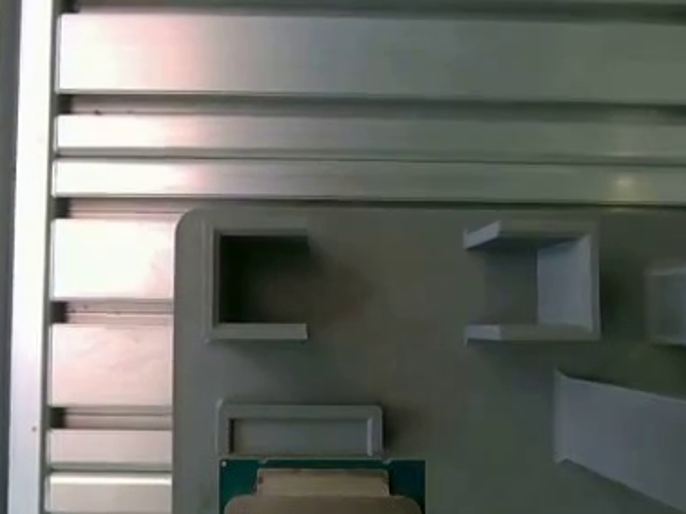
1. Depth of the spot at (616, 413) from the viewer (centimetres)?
It's 23.1 centimetres away.
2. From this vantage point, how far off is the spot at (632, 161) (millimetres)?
Estimated at 290 millimetres.
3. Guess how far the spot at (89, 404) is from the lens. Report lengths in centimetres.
Around 26.1 centimetres.
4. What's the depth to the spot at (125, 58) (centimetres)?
Approximately 27.2 centimetres.
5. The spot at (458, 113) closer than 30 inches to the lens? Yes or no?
Yes.
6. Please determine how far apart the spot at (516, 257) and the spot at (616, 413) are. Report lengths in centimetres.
Straight line: 6.9 centimetres.
